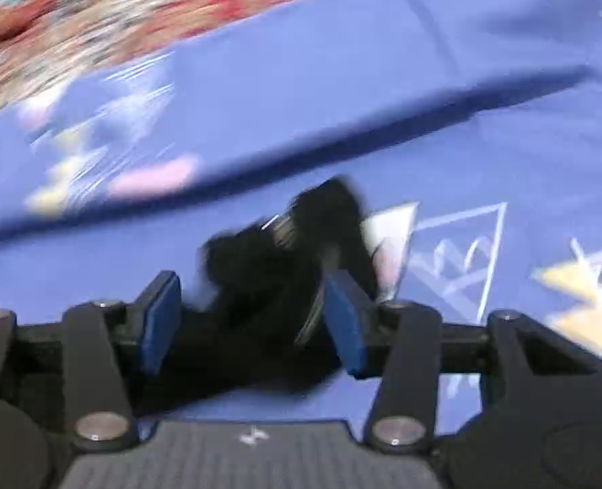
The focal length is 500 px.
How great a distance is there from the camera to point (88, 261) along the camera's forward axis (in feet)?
1.359

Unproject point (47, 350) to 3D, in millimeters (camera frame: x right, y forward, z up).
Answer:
(-44, 81, -20)

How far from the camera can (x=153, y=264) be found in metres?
0.384

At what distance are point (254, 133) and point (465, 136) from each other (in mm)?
175

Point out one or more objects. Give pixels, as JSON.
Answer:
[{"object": "pants", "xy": [282, 262]}, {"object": "red patterned quilt", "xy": [58, 27]}]

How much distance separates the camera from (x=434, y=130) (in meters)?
0.385

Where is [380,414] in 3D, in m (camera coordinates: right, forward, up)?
(0.011, 0.065, -0.023)

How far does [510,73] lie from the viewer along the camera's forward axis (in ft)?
1.199

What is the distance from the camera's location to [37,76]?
54.9 cm

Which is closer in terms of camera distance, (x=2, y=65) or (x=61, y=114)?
(x=61, y=114)

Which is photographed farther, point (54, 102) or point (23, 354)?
point (54, 102)

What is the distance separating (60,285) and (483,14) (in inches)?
17.47

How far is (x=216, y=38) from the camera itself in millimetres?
469

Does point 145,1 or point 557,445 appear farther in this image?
point 145,1

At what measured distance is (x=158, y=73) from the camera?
477mm

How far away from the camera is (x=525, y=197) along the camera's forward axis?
11.99 inches

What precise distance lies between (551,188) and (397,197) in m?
0.108

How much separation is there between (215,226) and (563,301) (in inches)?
10.31
